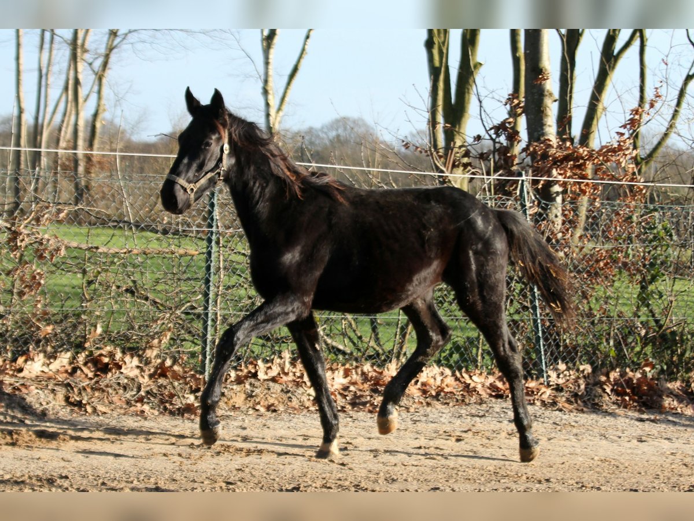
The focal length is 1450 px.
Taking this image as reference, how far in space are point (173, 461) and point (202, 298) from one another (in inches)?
199

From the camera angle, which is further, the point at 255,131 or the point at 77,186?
the point at 77,186

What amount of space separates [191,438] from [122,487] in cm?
321

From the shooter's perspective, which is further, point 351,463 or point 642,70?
point 642,70

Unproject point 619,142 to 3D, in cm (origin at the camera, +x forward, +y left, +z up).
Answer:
(1973, -371, 160)

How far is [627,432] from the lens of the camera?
1328 centimetres

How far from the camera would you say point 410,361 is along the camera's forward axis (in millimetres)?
11477

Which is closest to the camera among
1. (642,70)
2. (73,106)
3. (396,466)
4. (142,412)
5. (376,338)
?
(396,466)

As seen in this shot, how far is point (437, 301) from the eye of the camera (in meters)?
16.3

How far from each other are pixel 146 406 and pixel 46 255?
196 cm

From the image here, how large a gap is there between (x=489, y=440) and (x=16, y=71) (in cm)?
3686

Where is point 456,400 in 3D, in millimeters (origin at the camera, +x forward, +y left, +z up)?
(15180, -1146, -1460)

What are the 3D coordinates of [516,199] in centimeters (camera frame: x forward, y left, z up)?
(1653, -193, 69)

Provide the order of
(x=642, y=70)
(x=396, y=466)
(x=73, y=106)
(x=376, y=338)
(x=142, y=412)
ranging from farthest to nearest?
(x=73, y=106)
(x=642, y=70)
(x=376, y=338)
(x=142, y=412)
(x=396, y=466)

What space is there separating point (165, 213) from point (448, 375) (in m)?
3.62

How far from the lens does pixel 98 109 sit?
49.9m

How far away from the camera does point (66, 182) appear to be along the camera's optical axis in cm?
1455

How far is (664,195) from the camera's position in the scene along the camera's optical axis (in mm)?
23516

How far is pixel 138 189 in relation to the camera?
1485 cm

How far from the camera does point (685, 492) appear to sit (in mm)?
8844

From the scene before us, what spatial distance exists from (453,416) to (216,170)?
5.00 meters

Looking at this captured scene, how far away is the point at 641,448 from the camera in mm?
11922

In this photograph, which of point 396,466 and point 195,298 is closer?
point 396,466
